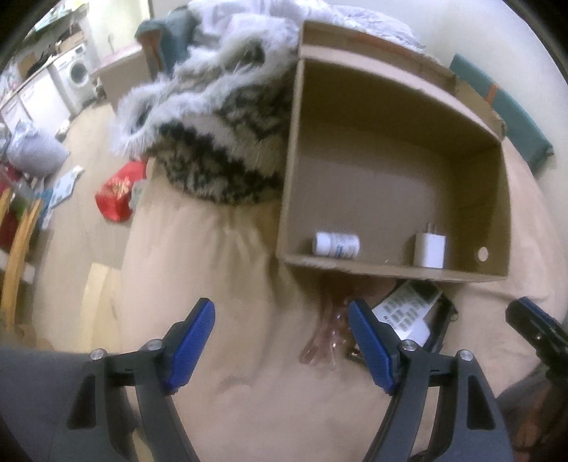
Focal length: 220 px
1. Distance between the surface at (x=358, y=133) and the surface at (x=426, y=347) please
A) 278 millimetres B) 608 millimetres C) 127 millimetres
A
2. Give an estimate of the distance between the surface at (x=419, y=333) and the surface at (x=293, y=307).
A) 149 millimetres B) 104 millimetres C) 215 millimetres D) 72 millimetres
A
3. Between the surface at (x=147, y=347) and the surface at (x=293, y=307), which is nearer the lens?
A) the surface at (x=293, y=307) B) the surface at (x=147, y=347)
B
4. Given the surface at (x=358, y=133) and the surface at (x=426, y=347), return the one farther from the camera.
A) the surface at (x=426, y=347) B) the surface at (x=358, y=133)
B
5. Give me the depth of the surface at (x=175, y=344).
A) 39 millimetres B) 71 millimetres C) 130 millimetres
B
